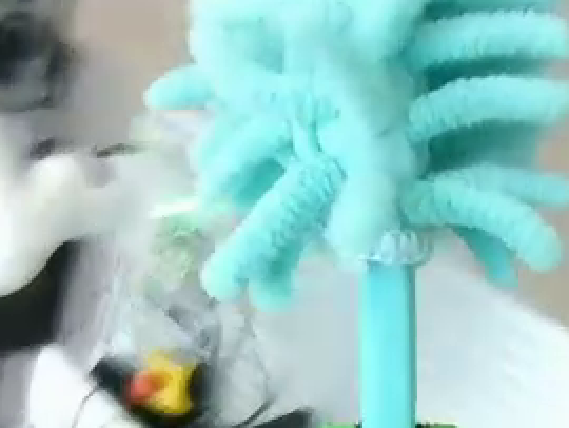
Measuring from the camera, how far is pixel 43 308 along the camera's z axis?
8.202 ft

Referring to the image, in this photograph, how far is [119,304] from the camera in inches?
49.71

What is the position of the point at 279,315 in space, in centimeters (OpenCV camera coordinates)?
(-0.8, 13.9, 104.7)

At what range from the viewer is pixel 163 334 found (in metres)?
1.20

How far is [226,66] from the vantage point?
0.12 metres

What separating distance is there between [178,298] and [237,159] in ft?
3.49

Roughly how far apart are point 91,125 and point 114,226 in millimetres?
1489

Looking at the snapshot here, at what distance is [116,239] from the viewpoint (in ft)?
3.54

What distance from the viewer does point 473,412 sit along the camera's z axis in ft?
2.85

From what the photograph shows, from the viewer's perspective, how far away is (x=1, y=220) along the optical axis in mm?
861

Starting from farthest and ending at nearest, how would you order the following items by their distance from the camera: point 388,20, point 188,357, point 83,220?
1. point 188,357
2. point 83,220
3. point 388,20

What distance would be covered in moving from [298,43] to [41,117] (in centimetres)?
262.9

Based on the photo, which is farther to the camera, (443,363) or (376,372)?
(443,363)

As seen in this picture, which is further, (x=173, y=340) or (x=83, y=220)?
(x=173, y=340)

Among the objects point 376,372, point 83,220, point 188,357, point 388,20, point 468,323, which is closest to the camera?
point 388,20

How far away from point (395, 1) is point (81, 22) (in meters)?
1.06

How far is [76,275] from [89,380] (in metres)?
1.35

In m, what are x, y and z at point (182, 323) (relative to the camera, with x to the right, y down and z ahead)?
(-0.159, 0.167, 1.161)

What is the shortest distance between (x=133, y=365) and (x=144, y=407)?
0.10 meters

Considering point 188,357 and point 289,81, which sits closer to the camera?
point 289,81

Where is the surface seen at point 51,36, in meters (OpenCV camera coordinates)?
(-0.773, -0.591, 2.407)

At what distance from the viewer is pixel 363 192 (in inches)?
4.31

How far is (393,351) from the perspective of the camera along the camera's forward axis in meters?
0.12
